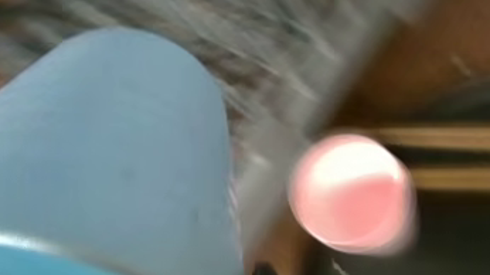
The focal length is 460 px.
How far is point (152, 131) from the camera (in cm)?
8.5
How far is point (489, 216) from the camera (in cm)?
34.4
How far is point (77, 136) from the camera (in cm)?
7.5
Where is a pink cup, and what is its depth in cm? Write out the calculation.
Pixel: (351, 187)
Endpoints: (351, 135), (351, 253)
Apparent size = 253 - 135 = 118 px
Physical size ≈ 8.2 cm
Depth = focal length · physical size / apparent size = 460 · 8.2 / 118 = 32.0 cm
